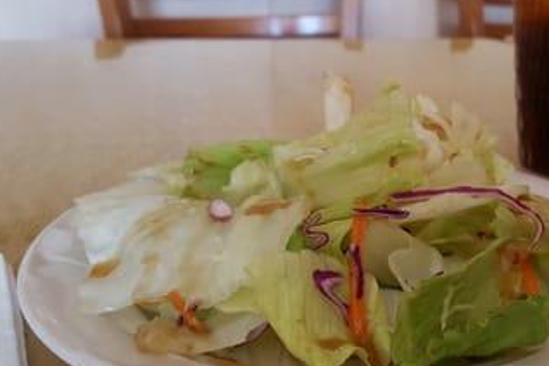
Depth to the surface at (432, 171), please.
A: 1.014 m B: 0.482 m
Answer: B
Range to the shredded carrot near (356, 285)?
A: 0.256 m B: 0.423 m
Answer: B
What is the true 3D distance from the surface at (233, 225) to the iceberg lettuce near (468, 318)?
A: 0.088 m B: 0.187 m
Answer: A
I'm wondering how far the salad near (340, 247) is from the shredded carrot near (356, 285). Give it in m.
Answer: 0.020 m
